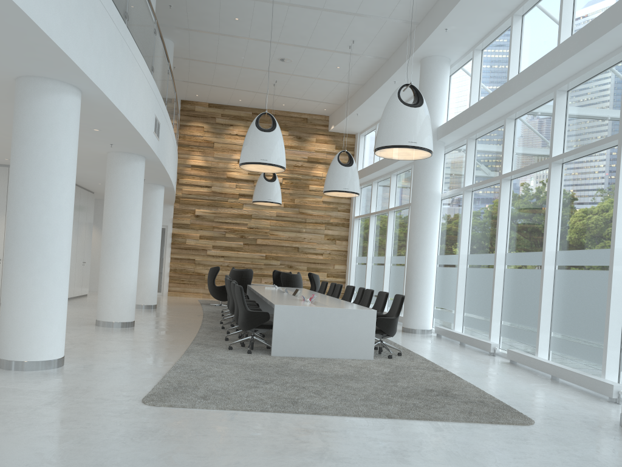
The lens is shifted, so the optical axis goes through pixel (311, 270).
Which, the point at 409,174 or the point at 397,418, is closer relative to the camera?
the point at 397,418

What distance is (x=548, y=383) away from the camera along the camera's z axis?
7001mm

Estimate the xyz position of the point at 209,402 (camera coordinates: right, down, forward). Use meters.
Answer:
(-0.92, 1.19, 4.89)

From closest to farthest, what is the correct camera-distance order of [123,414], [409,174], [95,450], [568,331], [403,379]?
[95,450] < [123,414] < [403,379] < [568,331] < [409,174]

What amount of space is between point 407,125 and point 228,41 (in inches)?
292

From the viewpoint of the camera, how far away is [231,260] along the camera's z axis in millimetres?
18686

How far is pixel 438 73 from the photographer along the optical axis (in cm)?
1188

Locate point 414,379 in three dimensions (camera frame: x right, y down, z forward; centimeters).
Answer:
(127, 133, 663)

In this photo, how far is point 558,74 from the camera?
25.3ft

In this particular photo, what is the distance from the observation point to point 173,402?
4.81m

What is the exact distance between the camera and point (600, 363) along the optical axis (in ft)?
22.7

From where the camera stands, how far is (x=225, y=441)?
390cm

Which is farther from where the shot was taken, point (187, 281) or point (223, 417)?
point (187, 281)

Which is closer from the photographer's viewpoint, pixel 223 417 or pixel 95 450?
pixel 95 450

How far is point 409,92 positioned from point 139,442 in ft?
42.1

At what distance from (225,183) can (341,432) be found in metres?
15.3

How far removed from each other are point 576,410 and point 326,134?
49.3 ft

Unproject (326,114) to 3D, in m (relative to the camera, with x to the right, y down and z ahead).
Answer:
(0.54, -5.48, 18.85)

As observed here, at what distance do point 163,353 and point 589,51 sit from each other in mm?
6807

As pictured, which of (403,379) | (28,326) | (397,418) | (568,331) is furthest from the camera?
(568,331)

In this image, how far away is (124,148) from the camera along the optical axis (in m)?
9.13

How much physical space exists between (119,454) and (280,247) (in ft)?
51.1

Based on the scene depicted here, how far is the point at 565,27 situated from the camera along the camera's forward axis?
26.6 ft
